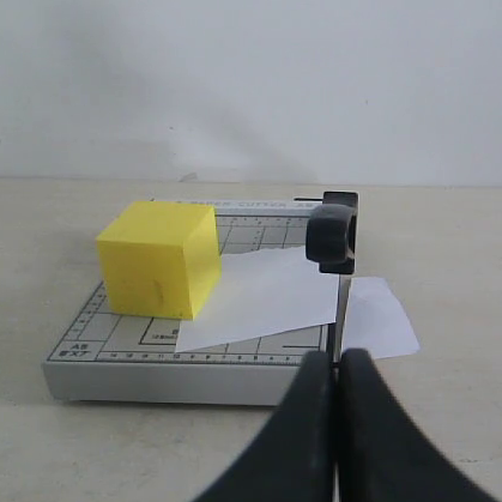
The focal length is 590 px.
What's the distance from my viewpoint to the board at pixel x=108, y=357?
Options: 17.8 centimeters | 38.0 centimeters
38.0 centimeters
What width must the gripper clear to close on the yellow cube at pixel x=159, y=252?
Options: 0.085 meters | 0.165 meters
0.085 meters
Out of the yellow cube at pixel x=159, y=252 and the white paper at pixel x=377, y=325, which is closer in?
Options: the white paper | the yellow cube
the yellow cube
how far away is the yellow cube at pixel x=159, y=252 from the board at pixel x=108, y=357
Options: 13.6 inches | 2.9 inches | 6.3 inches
2.9 inches
